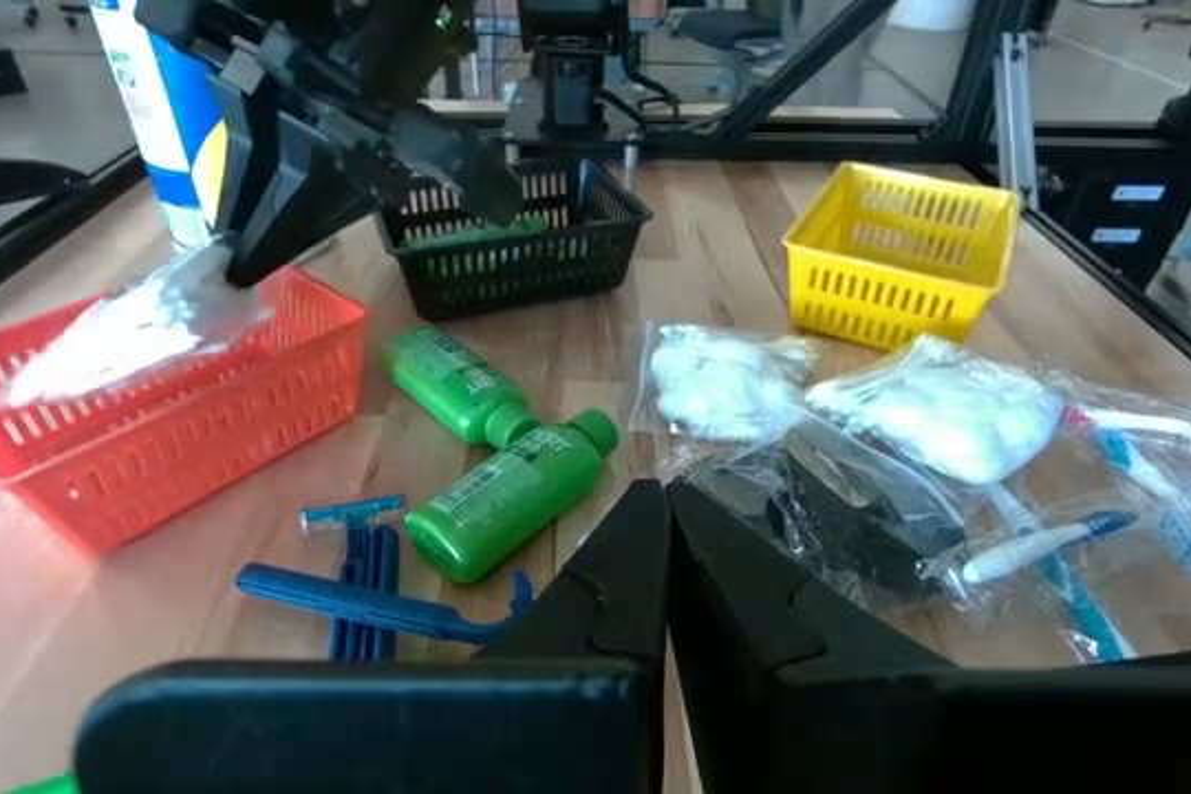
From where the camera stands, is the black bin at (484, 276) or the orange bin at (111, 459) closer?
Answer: the orange bin
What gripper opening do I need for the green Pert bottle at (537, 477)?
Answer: about 3.6 cm
